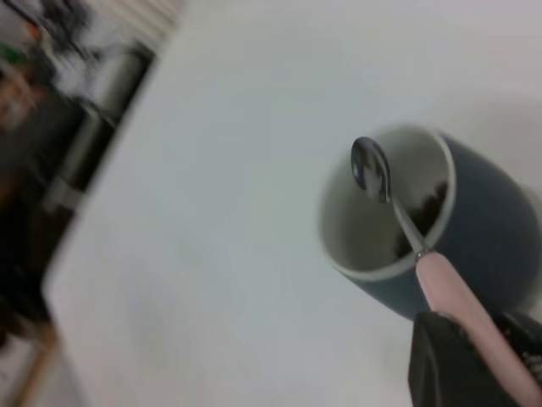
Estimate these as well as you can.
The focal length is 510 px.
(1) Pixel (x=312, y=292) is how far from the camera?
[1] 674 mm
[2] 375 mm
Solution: 2
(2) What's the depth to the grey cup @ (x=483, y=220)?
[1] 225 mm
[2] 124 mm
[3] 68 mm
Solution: 1
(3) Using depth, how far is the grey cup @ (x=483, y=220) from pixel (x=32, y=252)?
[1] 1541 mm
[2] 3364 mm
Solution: 1
